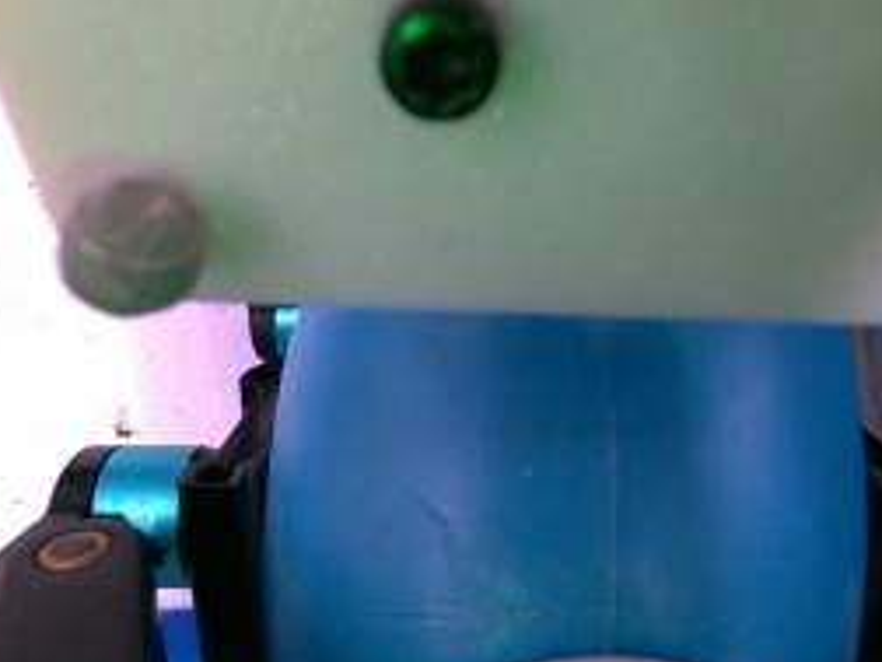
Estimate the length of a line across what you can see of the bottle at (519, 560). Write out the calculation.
True size ≈ 5.8 cm
Edges: (267, 560), (866, 560)
Size in pixels = 866 − 267 = 599 px
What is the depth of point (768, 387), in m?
0.07
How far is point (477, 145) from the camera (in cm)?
3.9
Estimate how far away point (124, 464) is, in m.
0.09
